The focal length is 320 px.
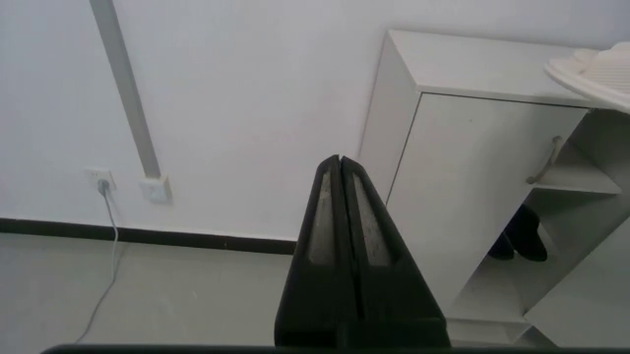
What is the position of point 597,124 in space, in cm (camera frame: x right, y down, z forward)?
(38.5, -7.6, 43.5)

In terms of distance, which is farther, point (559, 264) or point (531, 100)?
point (559, 264)

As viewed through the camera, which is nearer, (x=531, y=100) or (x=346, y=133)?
(x=531, y=100)

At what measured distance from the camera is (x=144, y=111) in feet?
1.562

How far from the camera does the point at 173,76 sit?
0.441m

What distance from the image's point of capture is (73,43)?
418mm

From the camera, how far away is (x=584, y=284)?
0.434 m

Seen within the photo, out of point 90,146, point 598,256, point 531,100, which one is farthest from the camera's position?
point 90,146

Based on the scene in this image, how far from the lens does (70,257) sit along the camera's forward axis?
63.9 centimetres

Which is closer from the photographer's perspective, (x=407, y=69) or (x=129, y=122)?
(x=407, y=69)

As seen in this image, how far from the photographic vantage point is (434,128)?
0.280 metres

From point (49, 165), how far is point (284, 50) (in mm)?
464

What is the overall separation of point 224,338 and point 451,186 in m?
0.461

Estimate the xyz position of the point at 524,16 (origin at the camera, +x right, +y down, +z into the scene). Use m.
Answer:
(0.252, -0.198, 0.385)

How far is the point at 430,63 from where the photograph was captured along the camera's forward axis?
0.296 m

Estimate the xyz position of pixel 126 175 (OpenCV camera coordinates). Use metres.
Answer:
(-0.327, -0.008, 0.558)

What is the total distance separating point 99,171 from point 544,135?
639mm

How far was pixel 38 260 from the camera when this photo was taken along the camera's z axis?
63.0 cm

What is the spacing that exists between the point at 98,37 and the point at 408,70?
391 mm

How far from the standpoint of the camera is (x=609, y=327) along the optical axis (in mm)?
426

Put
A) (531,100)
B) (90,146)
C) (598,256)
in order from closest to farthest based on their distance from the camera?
(531,100)
(598,256)
(90,146)

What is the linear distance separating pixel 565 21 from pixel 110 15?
554 mm

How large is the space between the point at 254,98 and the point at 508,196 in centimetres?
34.1
